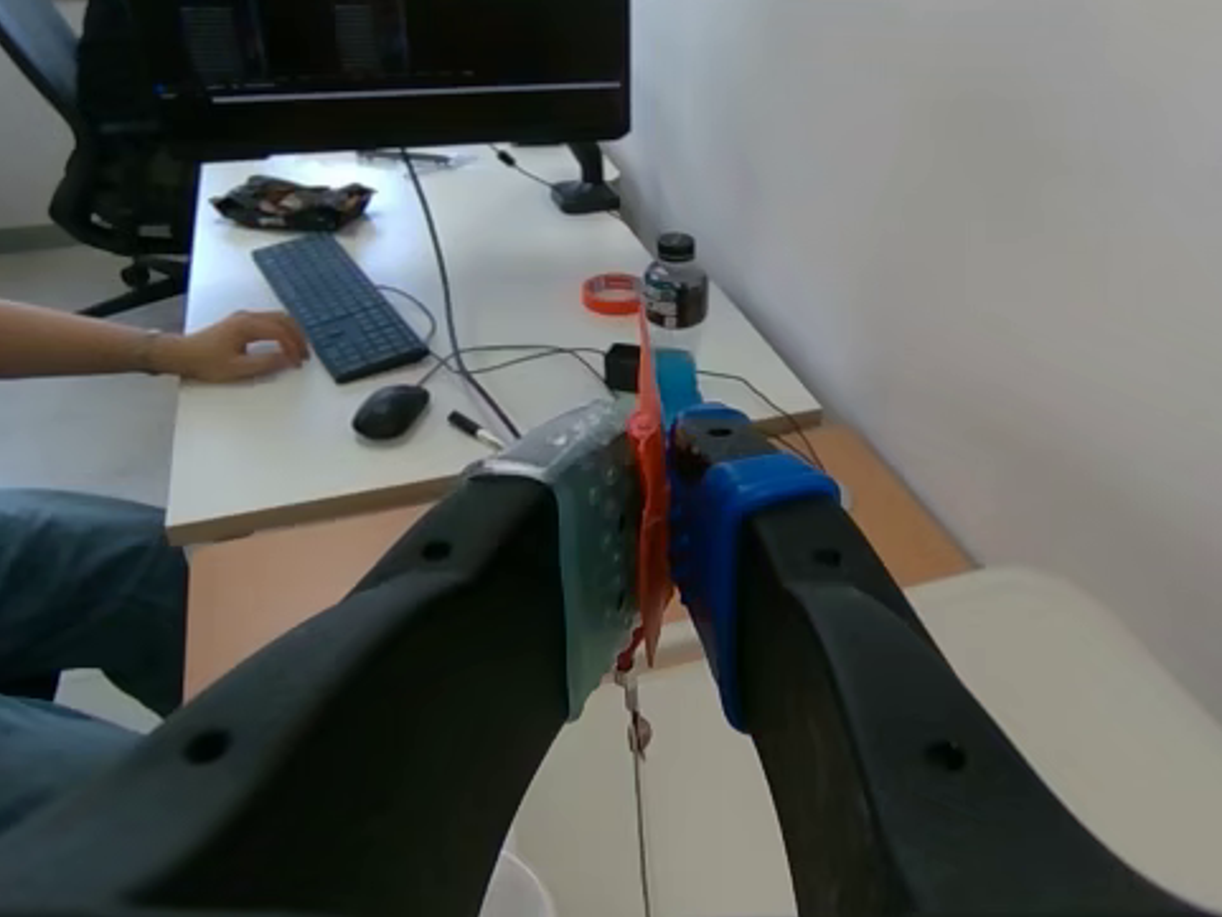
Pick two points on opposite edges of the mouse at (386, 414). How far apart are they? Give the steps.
Actual span ≈ 7.6 cm
Edge pixels: (366, 436), (414, 387)
Span in pixels = √((414 − 366)² + (436 − 387)²) = 69 px
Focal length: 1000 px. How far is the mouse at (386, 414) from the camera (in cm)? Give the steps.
Depth = focal length × actual span / span in pixels = 1000 × 7.6 / 69 = 110.1 cm
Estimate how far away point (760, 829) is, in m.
0.475
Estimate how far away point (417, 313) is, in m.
1.312
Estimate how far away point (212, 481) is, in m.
0.999
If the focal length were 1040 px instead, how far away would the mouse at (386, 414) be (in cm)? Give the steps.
Depth = focal length × actual span / span in pixels = 1040 × 7.6 / 69 = 114.6 cm
